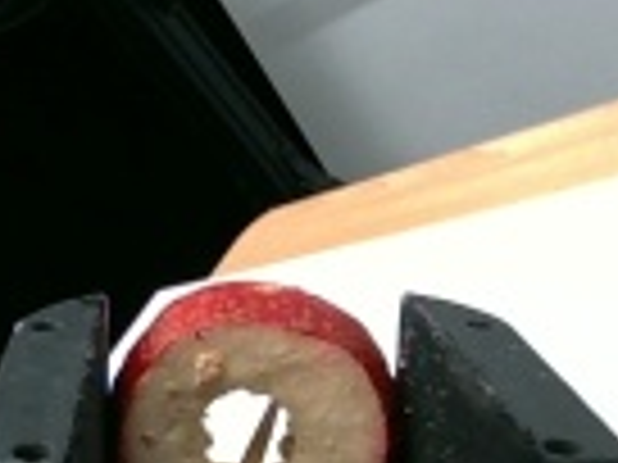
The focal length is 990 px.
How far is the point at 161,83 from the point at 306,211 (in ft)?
3.30

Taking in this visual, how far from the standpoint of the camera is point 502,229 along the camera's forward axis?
427 mm

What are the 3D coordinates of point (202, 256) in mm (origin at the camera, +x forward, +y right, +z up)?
(1734, -193, -46)

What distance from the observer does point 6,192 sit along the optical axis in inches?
59.40

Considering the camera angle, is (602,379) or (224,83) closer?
(602,379)

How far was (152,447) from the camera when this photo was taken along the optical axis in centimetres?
9.2

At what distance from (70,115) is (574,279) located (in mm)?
1348

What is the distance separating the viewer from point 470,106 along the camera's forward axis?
1.86 metres

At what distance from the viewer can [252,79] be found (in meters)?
1.68

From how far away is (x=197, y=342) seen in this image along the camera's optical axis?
9.1cm

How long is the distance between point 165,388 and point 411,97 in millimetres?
1839

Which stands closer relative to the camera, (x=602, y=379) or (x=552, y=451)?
(x=552, y=451)

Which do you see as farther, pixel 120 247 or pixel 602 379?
pixel 120 247

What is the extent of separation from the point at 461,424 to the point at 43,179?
1534 millimetres

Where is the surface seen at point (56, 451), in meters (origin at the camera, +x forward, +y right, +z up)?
(0.073, -0.019, -0.017)

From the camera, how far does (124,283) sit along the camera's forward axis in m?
1.62

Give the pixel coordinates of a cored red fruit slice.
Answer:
(256,433)

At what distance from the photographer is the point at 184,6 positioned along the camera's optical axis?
1.60 m
